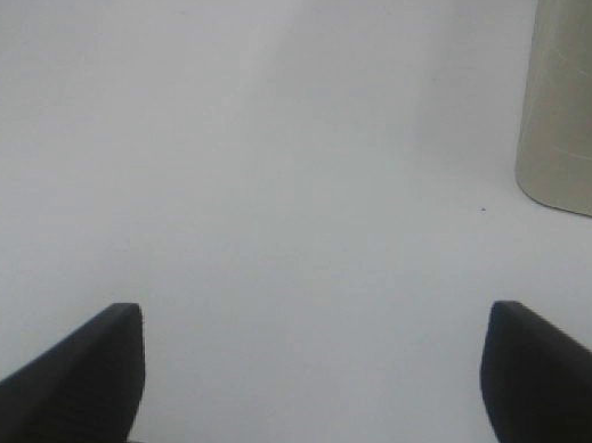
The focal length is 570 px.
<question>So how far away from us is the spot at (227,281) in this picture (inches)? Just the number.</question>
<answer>16.4</answer>
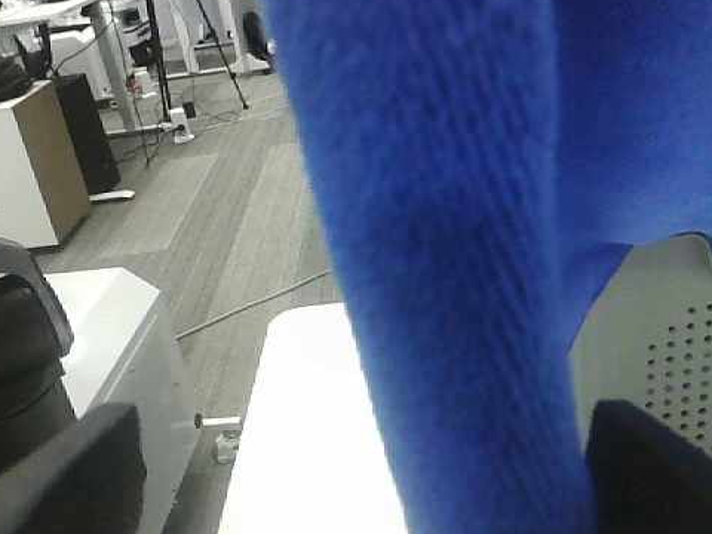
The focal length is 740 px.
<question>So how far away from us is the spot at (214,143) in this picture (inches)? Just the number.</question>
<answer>126.4</answer>
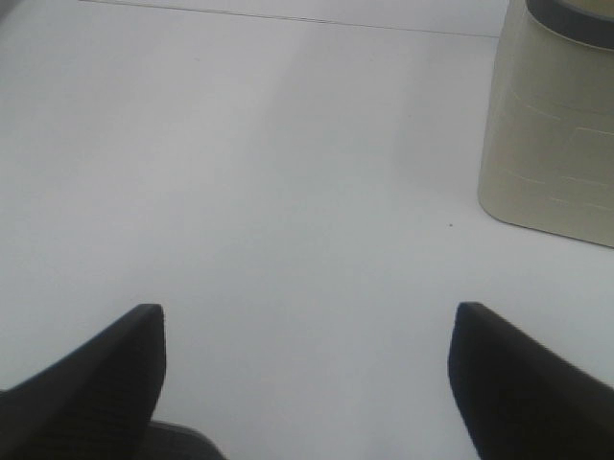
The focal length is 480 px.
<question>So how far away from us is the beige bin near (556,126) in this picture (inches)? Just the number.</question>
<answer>14.4</answer>
